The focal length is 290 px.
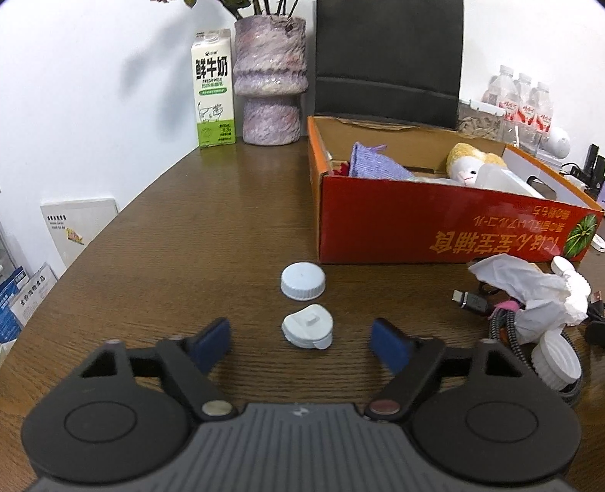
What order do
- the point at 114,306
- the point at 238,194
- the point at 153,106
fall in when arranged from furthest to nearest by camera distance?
the point at 153,106 > the point at 238,194 > the point at 114,306

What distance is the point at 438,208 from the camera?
0.604ft

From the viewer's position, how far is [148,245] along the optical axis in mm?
241

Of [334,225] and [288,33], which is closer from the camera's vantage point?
[334,225]

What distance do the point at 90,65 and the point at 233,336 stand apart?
80.6 centimetres

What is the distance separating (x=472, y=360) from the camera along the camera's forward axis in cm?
7.5

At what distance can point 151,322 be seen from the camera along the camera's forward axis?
169mm

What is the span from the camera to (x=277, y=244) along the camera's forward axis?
243 millimetres

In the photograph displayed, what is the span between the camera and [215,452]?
43 millimetres

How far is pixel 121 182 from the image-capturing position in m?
0.678

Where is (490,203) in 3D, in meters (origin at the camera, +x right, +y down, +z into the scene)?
(0.140, -0.033, 0.180)

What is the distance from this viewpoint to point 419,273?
0.210 m

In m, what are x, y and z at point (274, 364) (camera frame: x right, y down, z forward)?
(-0.015, 0.065, 0.149)

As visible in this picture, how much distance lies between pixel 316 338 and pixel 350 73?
436mm

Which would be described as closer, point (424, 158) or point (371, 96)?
point (424, 158)

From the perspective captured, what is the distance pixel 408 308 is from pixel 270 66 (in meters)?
0.417

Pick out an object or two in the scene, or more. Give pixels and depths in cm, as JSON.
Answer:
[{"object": "brown wooden table", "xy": [158, 242], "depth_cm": 24.5}]

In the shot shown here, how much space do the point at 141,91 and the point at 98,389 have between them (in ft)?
2.351
